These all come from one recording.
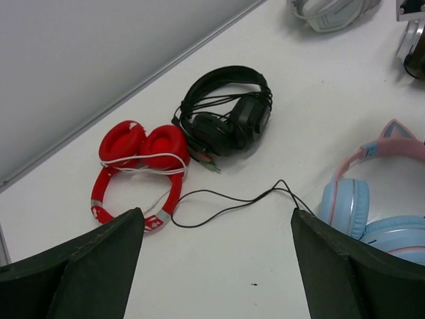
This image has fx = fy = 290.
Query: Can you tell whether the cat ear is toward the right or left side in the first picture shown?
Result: right
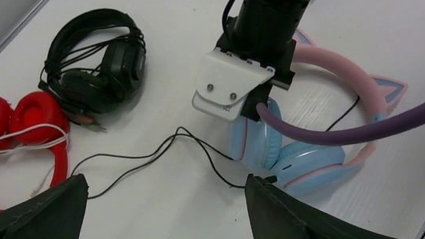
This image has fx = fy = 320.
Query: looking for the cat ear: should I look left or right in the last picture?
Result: right
